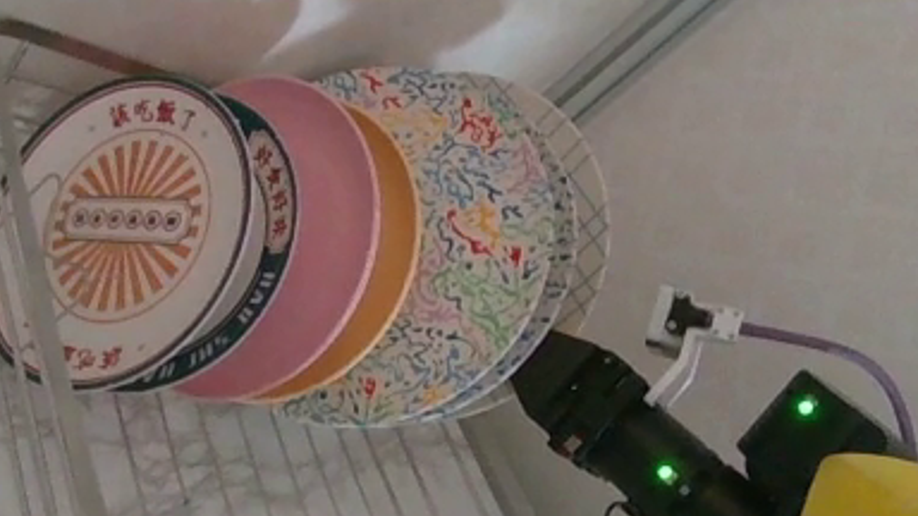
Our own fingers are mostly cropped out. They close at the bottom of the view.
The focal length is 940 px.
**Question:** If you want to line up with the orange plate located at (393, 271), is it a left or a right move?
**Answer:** Right

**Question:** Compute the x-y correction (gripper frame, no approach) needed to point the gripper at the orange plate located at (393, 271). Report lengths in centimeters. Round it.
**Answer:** 3 cm right / 22 cm down

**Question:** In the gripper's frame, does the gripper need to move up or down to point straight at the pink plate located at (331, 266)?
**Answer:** Down

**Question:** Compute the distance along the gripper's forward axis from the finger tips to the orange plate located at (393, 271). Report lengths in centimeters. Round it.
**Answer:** About 37 cm

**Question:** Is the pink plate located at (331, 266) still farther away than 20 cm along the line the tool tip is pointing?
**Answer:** Yes

